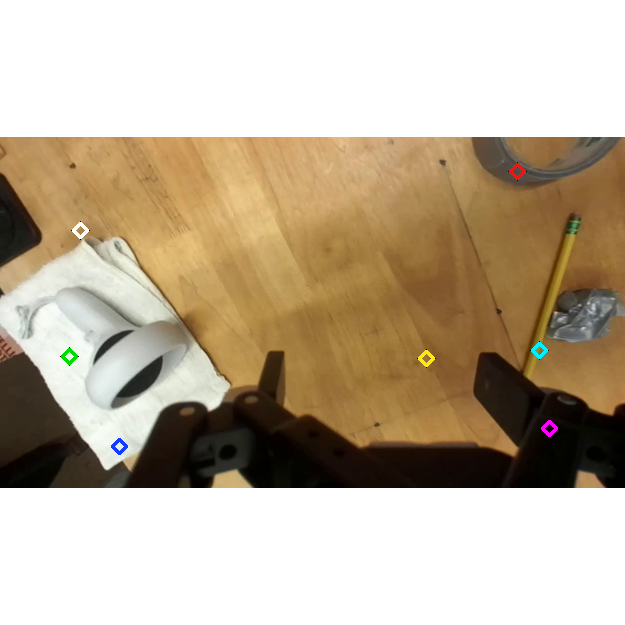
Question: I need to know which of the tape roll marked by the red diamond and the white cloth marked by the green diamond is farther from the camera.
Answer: Between the tape roll marked by the red diamond and the white cloth marked by the green diamond, the object deeper in the scene is the white cloth.

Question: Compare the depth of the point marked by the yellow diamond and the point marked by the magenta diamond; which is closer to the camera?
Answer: Of the point marked by the yellow diamond and the point marked by the magenta diamond, the one in front from the camera's view is the point marked by the magenta diamond.

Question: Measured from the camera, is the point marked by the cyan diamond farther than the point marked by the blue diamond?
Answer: No.

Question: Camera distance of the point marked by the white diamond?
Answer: From the lens, the point marked by the white diamond is about 0.36 meters away.

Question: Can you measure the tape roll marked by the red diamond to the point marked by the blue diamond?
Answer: The Euclidean distance from the tape roll marked by the red diamond to the point marked by the blue diamond measures 0.47 meters.

